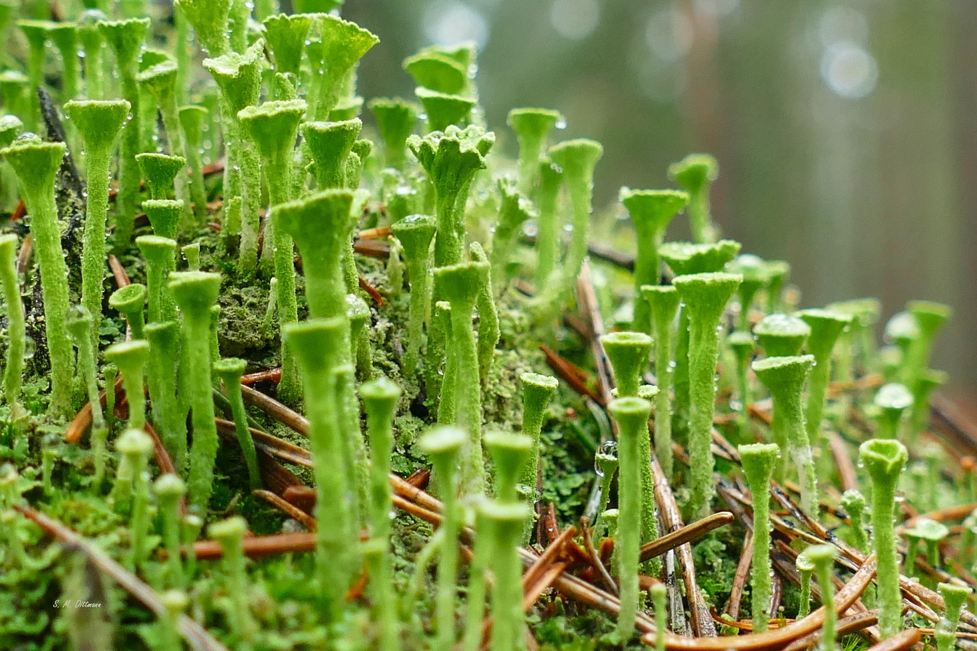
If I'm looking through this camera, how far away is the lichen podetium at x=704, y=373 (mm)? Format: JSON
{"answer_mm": 57}
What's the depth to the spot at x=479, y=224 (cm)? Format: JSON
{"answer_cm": 7.2}
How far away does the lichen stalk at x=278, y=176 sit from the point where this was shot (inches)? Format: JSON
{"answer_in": 1.9}
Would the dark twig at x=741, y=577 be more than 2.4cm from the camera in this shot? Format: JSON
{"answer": true}
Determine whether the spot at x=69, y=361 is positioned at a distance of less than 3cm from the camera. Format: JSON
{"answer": false}
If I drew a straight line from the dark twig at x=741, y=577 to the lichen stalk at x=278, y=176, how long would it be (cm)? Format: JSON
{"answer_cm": 3.5}
